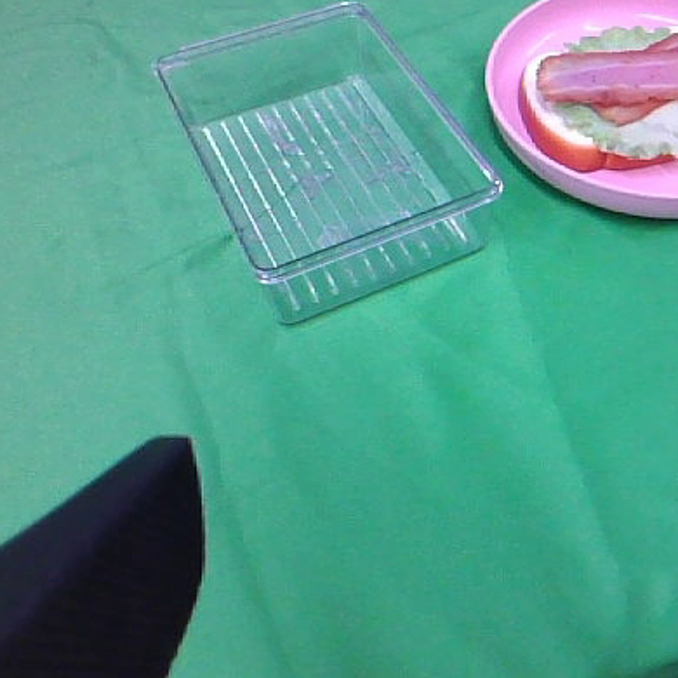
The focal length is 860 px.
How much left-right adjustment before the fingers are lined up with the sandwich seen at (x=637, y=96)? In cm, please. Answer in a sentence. Seen from the wrist camera, the sandwich seen at (x=637, y=96) is offset from the fingertips by 10.8 centimetres right.
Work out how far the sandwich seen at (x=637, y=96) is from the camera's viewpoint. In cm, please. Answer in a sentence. The sandwich seen at (x=637, y=96) appears at a camera distance of 50.5 centimetres.
